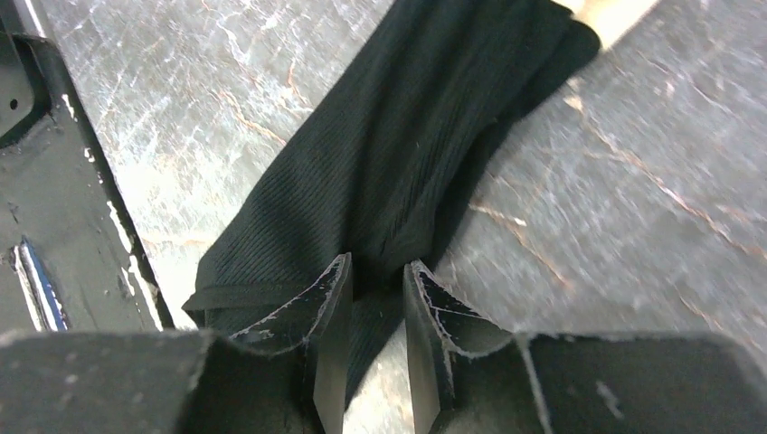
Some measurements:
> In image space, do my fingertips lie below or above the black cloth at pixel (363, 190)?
below
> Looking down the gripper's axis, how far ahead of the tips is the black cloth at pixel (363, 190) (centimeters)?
2.9 centimetres
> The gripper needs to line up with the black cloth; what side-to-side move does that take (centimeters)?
0.6 centimetres to the left
